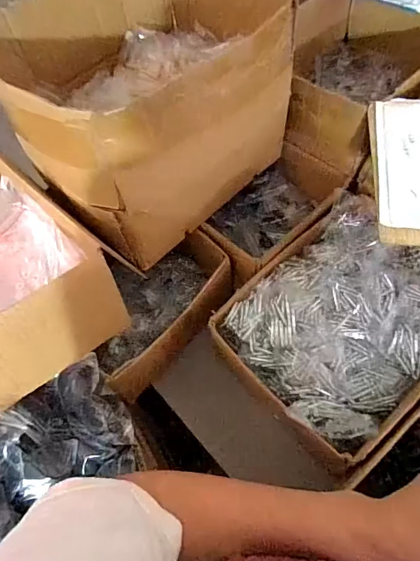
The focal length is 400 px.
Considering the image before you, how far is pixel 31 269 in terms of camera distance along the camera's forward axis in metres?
0.519

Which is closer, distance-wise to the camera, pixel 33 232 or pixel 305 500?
pixel 305 500

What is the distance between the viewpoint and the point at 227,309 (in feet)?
1.811

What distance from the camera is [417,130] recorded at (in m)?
0.508

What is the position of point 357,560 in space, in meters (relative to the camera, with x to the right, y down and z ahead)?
(0.106, 0.201, 0.286)

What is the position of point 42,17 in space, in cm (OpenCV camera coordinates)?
(-21.6, -34.1, 52.8)

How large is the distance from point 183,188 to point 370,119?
271 mm

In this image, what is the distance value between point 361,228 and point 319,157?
14.1 cm

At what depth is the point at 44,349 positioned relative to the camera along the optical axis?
1.496 ft

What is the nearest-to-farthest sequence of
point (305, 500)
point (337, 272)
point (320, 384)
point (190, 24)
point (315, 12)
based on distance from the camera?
point (305, 500)
point (320, 384)
point (337, 272)
point (190, 24)
point (315, 12)

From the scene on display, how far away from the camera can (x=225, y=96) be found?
1.519ft

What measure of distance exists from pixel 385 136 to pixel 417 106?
0.075m

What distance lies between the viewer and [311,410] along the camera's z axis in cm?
49.1

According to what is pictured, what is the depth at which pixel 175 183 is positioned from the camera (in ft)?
1.595

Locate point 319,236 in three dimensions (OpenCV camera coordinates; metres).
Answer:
(0.169, -0.067, 0.613)

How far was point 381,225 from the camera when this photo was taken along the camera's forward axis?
44.4cm

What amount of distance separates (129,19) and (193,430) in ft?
2.021

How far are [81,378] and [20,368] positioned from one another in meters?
0.068

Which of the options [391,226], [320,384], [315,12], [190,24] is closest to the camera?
[391,226]

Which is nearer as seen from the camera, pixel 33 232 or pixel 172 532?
pixel 172 532

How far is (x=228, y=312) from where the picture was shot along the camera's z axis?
1.805ft

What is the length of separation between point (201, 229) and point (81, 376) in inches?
10.41

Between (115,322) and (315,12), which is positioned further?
(315,12)
